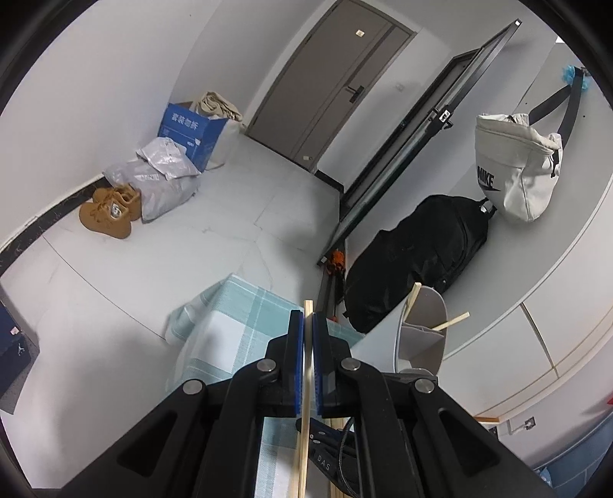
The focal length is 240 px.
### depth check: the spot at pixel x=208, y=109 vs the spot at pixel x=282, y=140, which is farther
The farther one is the spot at pixel x=282, y=140.

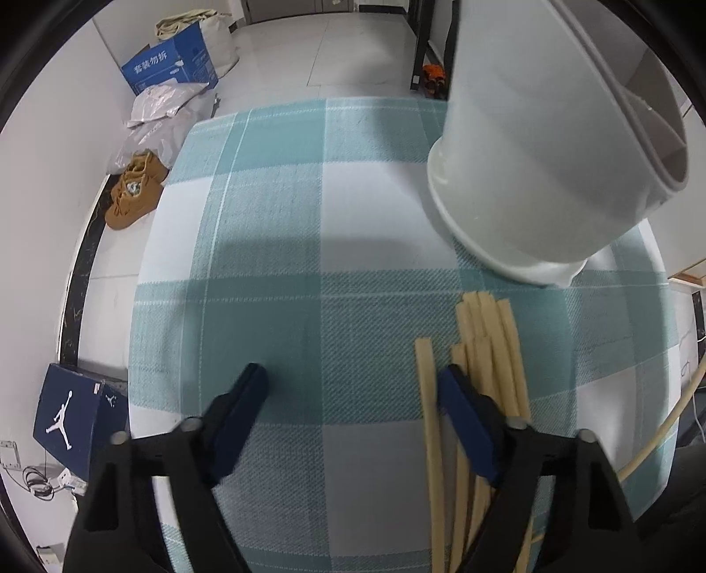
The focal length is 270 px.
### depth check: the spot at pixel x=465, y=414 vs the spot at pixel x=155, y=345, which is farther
The farther one is the spot at pixel x=155, y=345.

